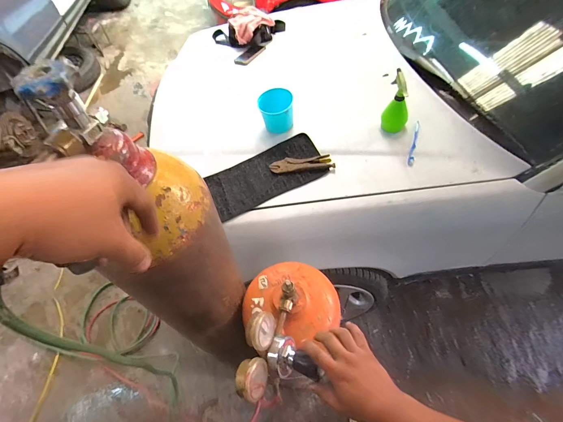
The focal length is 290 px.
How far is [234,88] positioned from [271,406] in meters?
1.386

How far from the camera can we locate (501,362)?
1408 mm

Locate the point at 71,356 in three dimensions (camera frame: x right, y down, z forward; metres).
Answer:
(-1.002, 0.696, 1.397)

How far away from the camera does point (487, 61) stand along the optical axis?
57.74 inches

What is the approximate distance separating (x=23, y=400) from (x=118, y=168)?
1.733 metres

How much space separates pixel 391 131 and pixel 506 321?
4.344 feet

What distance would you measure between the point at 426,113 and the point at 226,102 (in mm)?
737

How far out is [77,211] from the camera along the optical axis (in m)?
0.206

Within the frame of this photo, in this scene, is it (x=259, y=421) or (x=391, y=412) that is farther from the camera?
(x=259, y=421)

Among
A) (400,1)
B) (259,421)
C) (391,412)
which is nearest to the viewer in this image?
(391,412)

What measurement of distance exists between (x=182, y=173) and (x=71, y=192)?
0.901 ft

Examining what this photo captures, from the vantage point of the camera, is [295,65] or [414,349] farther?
[414,349]

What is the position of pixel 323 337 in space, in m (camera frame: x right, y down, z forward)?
(0.078, 0.233, 0.539)

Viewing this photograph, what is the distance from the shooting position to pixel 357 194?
3.017 feet

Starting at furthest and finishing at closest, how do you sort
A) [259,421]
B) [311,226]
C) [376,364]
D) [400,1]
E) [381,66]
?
[400,1] > [259,421] > [381,66] > [311,226] > [376,364]

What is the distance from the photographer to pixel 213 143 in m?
1.065

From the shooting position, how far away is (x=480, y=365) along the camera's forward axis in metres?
1.389

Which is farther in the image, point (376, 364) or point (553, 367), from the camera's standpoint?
point (553, 367)

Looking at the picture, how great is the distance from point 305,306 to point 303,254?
0.324m

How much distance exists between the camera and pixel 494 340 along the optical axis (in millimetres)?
1472

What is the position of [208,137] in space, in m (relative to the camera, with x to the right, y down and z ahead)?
(-0.274, -0.279, 1.106)

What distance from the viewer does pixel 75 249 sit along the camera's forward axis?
0.208 metres

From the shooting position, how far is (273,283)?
73.5cm
